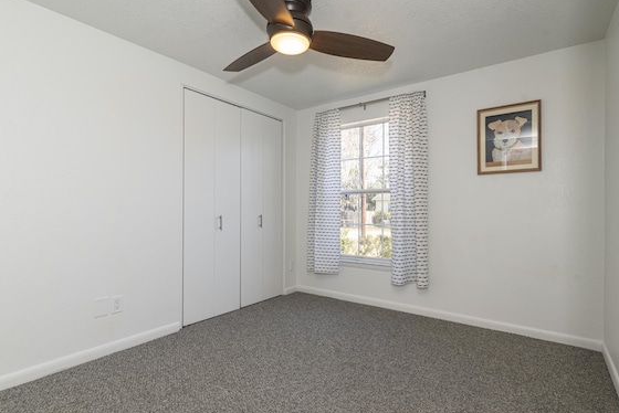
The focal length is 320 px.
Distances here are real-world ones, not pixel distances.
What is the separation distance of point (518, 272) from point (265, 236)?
2622mm

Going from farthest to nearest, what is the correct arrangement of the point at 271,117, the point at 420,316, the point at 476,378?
1. the point at 271,117
2. the point at 420,316
3. the point at 476,378

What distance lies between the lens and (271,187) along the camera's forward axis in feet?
12.8

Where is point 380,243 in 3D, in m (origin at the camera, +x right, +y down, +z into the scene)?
(0.82, 0.43, 3.57)

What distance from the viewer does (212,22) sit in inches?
91.0

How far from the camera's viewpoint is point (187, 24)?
2352 millimetres

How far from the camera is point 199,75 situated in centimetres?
310

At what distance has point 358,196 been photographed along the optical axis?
376 centimetres

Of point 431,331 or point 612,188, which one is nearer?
point 612,188

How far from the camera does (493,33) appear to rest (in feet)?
7.57

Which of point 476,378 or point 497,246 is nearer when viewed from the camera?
point 476,378

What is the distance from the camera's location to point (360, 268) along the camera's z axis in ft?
12.0

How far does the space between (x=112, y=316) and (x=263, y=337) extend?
3.81 ft

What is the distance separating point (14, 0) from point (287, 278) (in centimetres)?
336

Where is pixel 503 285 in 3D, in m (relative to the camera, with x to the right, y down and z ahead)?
(1.74, 0.71, 2.72)

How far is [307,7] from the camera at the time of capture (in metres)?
1.98

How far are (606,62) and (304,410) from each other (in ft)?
10.4

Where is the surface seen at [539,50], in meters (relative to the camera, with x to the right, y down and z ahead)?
(1.90, -1.28, 2.51)

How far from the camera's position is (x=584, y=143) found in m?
2.38

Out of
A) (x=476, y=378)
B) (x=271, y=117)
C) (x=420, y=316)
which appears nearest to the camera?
(x=476, y=378)

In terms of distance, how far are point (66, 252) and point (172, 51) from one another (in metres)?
1.77

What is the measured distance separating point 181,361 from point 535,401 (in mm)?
2248

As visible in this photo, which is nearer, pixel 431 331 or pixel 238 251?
pixel 431 331
